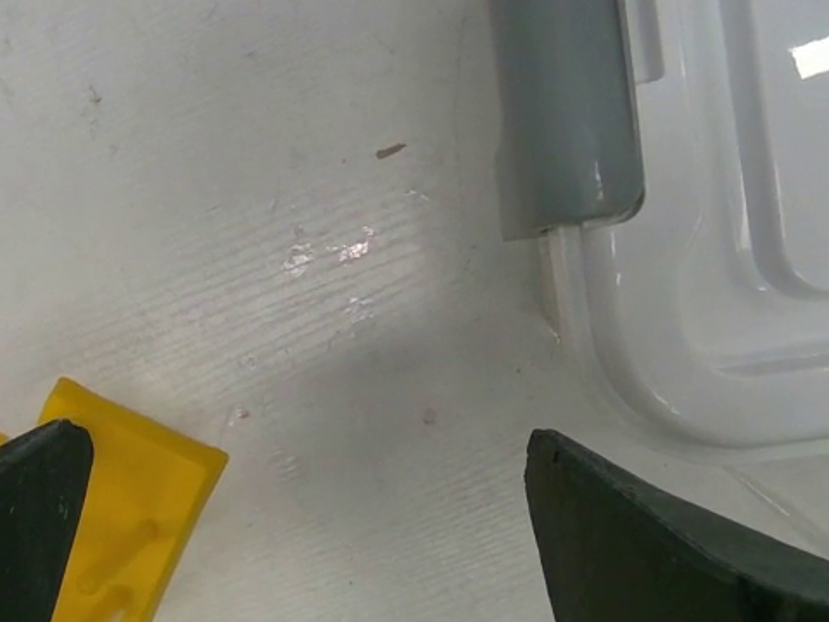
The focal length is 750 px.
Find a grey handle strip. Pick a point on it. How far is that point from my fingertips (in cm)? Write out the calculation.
Where the fingertips would meet: at (303, 441), depth ≈ 14.9 cm
Grey handle strip: at (569, 165), depth ≈ 15.1 cm
Ahead = object depth − fingertip depth = 15.1 − 14.9 = 0.2 cm
Right of the fingertips ≈ 5.4 cm
Down from the fingertips ≈ -5.6 cm
Straight-line distance = √(ahead² + right² + down²) = √(0.2² + 5.4² + (-5.6)²) = 7.8 cm
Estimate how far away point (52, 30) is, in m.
0.310
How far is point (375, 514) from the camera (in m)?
0.313
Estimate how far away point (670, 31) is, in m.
0.148
